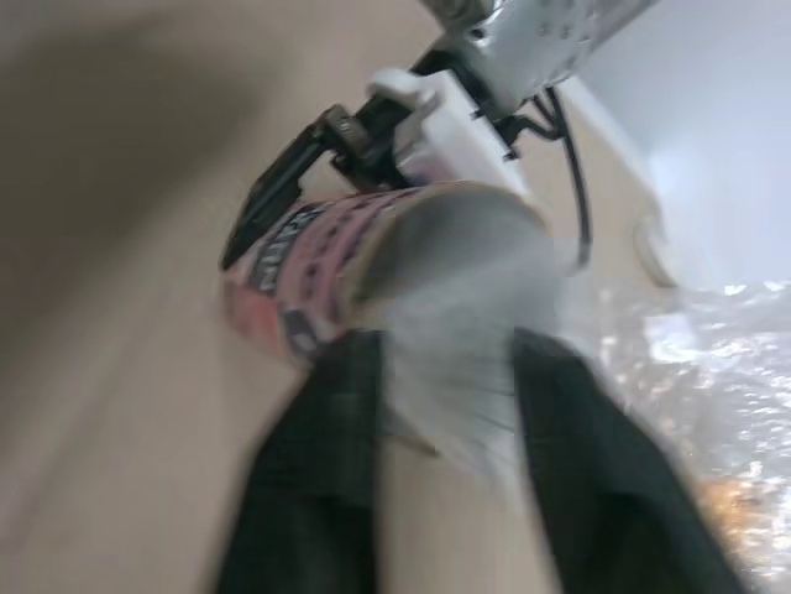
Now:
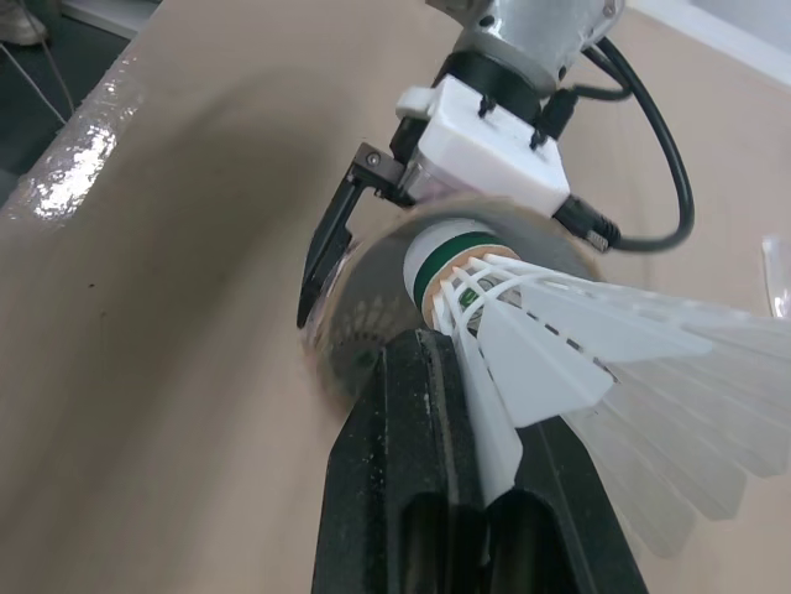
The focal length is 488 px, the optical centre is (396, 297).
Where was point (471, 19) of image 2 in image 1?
[458, 27]
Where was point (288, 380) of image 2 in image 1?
[199, 325]
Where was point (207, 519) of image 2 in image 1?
[90, 456]
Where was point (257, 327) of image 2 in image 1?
[173, 263]
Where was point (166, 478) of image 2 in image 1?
[47, 406]
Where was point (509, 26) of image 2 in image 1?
[496, 45]
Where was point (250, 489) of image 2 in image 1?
[143, 431]
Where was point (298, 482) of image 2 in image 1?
[195, 430]
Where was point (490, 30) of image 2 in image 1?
[478, 42]
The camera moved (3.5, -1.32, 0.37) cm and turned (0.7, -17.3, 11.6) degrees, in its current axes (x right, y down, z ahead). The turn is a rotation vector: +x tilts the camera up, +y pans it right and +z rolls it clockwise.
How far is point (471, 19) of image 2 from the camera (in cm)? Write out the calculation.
In image 1: (458, 27)
Lens distortion: small
With the camera's turn undone = (458, 27) rotated by (-0.7, 17.3, -11.6) degrees = (555, -7)
Shift in x = 555 - 471 = 84 px
Pixels from centre = 555 - 396 = 159 px
Depth = (focal length · move right - pixels from centre · move ahead) / shift = (488 · 3.5 - 159 · 0.37) / 84 = (1708 - 58.83) / 84 = 1649.17 / 84 = 19.6 cm
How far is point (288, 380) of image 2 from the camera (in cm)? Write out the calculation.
In image 1: (199, 325)
Lens distortion: small
With the camera's turn undone = (199, 325) rotated by (-0.7, 17.3, -11.6) degrees = (364, 351)
Shift in x = 364 - 288 = 76 px
Pixels from centre = 364 - 396 = -32 px
Depth = (focal length · move right - pixels from centre · move ahead) / shift = (488 · 3.5 - (-32) · 0.37) / 76 = (1708 - (-11.84)) / 76 = 1719.84 / 76 = 22.6 cm
